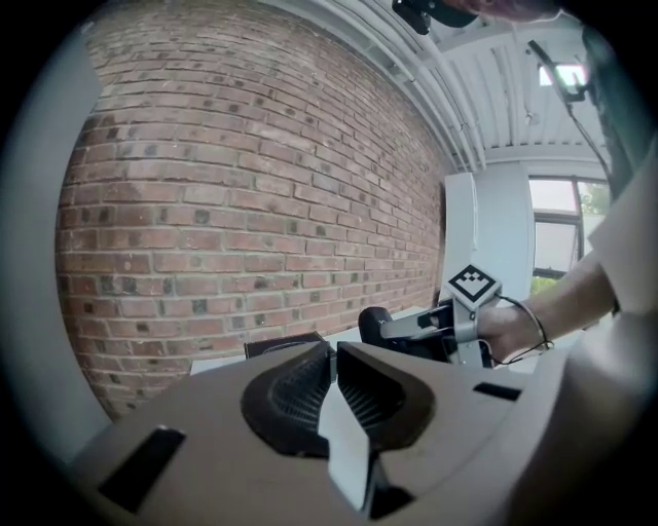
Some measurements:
The spot at pixel x=464, y=230 lies at roughly 109 centimeters from the camera.
The spot at pixel x=283, y=326 lies at roughly 48 centimeters from the camera.
The spot at pixel x=470, y=242 lies at roughly 105 centimeters from the camera.
